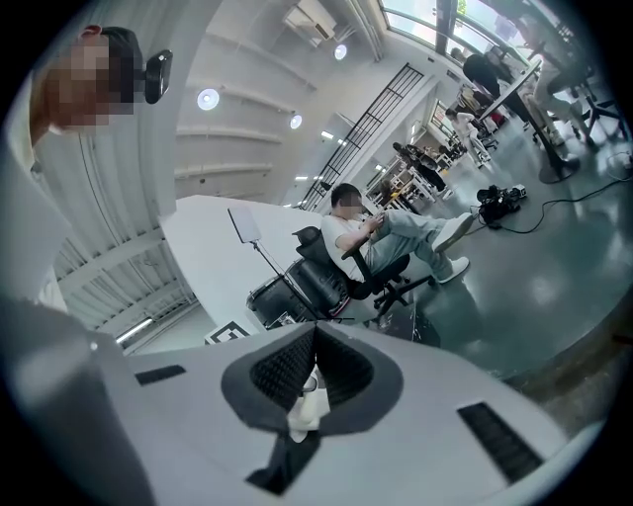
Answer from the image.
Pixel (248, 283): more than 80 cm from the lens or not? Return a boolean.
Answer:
True
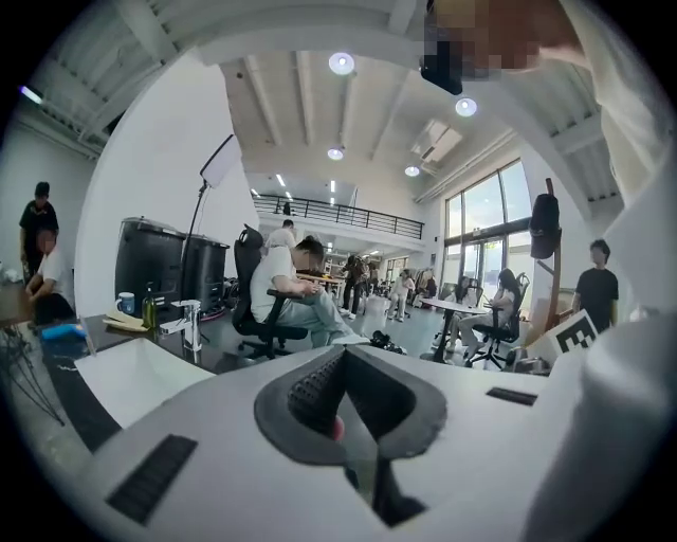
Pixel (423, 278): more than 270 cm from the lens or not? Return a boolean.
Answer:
True
